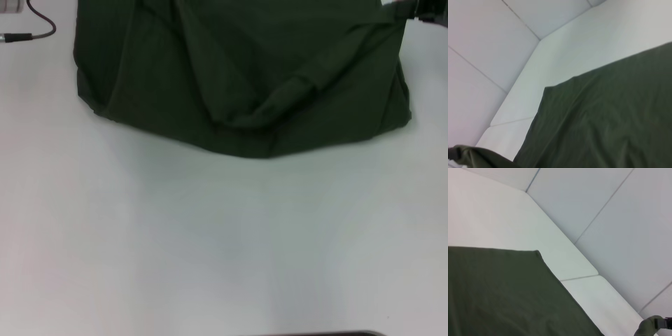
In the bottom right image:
- closer to viewer point (484, 256) vs the flat shirt at (500, 294): the flat shirt at (500, 294)
- far object point (544, 191) vs point (641, 305): point (544, 191)
- point (462, 228) camera range: 540 millimeters
- Euclidean distance the flat shirt at (500, 294) to point (544, 191): 753 millimeters
- camera proximity point (512, 190) vs point (596, 289): point (596, 289)
